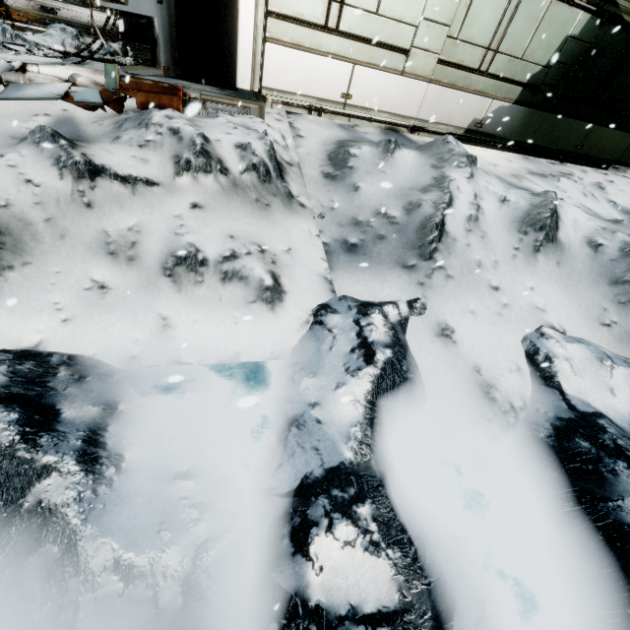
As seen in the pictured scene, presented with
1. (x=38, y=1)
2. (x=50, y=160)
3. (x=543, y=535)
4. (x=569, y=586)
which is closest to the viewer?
(x=569, y=586)

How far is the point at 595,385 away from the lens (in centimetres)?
389

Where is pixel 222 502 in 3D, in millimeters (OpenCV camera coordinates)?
(-707, 1441, 2420)

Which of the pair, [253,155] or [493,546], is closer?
[493,546]

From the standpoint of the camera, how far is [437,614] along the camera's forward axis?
2.05m

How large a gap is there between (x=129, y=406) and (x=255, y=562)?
5.13ft

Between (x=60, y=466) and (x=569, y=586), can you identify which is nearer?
(x=60, y=466)

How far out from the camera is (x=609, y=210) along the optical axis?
25.0 ft

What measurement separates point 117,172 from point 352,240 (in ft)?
9.91

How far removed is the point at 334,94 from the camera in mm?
6699

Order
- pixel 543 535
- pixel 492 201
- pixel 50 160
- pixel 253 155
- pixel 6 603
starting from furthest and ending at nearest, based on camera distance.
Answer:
pixel 492 201
pixel 253 155
pixel 50 160
pixel 543 535
pixel 6 603

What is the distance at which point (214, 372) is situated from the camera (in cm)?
321

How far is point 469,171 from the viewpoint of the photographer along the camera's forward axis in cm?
559

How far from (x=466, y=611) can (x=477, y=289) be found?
11.7 ft

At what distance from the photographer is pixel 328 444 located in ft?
8.64

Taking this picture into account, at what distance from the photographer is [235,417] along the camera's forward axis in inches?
118

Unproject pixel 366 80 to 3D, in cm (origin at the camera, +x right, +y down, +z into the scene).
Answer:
(109, -496, 665)

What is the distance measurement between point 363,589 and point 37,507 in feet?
6.94

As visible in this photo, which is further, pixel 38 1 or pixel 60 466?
pixel 38 1

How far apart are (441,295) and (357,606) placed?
348 centimetres

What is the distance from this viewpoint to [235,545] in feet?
7.43

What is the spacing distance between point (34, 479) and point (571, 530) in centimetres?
420

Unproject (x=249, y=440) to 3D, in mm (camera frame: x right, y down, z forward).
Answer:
(-597, 1146, 2875)
